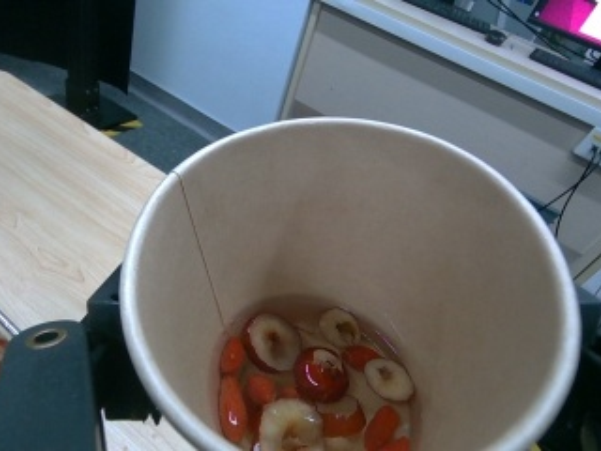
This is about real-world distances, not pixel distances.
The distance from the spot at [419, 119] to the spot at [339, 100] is 30 centimetres.
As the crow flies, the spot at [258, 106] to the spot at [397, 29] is 61 centimetres.
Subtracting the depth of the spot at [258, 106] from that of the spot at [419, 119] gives -27 centimetres.
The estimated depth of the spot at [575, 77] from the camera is 127 centimetres.
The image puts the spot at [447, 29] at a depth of 129 centimetres.
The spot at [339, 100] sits 149 centimetres from the camera.
